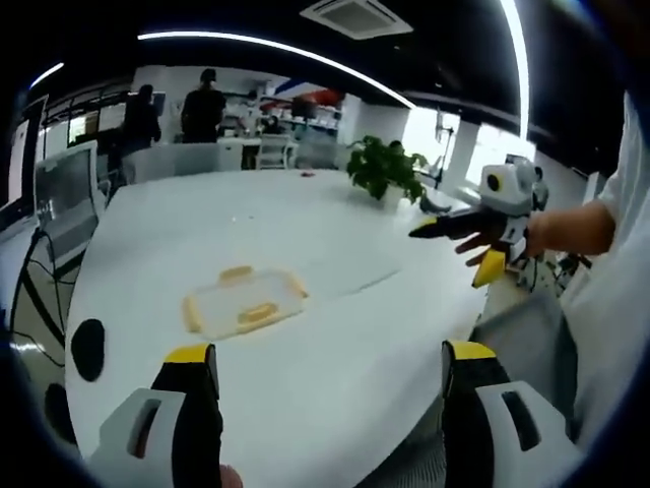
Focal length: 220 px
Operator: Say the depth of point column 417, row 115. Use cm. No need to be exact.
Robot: about 486 cm
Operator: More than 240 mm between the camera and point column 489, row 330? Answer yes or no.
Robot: yes
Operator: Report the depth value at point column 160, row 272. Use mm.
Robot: about 316 mm
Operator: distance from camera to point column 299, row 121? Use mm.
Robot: about 4723 mm
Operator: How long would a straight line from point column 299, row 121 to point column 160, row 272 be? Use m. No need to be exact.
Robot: about 5.42 m
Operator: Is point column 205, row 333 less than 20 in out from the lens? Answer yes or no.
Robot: yes
